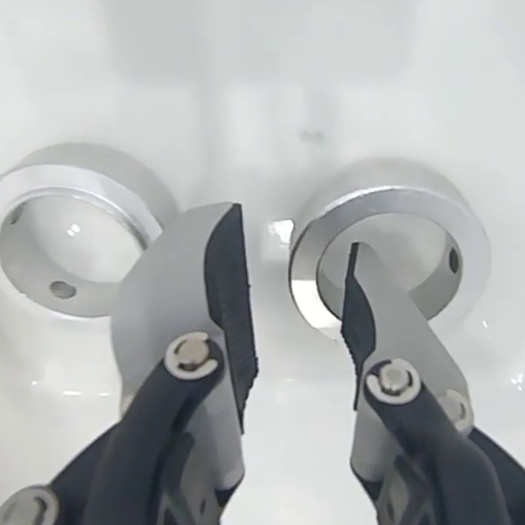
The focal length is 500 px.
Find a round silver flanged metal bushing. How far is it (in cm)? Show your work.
Position in the image: (399, 207)
Edges: (290, 254), (486, 235)
Size in pixels = √((486 − 290)² + (254 − 235)²) = 197 px
Actual size ≈ 5.0 cm
Depth = focal length × actual size / size in pixels = 500 × 5.0 / 197 = 12.7 cm
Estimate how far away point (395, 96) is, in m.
0.117
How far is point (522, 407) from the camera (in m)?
0.173
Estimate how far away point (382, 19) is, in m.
0.108
